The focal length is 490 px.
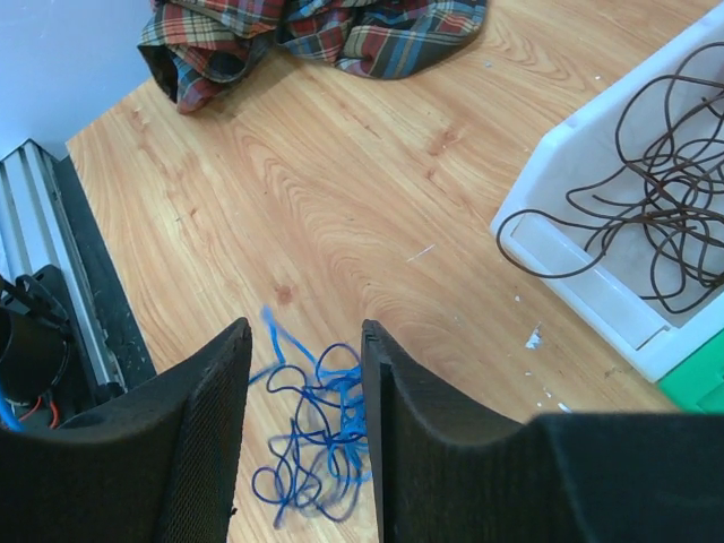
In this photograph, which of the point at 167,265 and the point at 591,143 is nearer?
the point at 591,143

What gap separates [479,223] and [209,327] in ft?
0.699

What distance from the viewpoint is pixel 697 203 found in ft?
0.997

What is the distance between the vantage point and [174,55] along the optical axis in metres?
0.426

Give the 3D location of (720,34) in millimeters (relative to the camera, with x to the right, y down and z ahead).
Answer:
(191, -127, 271)

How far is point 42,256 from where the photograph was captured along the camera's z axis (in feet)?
1.490

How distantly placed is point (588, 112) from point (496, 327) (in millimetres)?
132

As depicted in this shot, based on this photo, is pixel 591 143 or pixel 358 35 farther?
pixel 358 35

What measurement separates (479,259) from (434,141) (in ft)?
0.355

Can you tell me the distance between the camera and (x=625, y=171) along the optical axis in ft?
0.985

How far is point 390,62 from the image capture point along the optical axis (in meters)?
0.411

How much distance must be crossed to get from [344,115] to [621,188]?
0.736 ft

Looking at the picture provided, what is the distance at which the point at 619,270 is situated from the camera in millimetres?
300

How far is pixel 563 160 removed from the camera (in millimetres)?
271

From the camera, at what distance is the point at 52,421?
1.167 feet

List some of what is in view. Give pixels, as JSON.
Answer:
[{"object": "blue cables", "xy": [317, 429]}]

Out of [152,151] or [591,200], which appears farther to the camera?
[152,151]

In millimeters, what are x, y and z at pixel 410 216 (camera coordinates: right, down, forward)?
(34, -40, 360)
